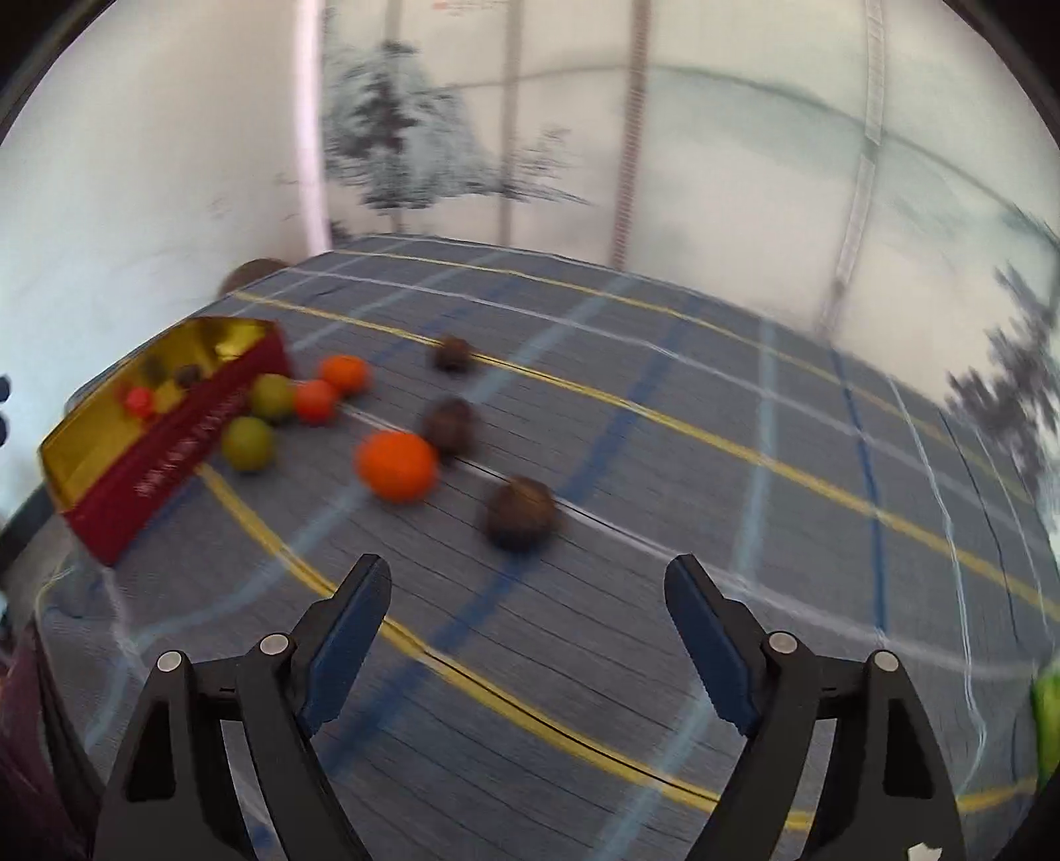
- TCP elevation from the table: 5.6 cm.
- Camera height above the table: 17.0 cm.
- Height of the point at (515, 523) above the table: 2.0 cm.
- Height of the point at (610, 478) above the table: 0.0 cm.
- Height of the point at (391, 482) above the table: 2.1 cm.
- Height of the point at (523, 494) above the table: 2.4 cm.
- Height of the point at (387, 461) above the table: 2.8 cm.
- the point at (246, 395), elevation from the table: 2.1 cm.
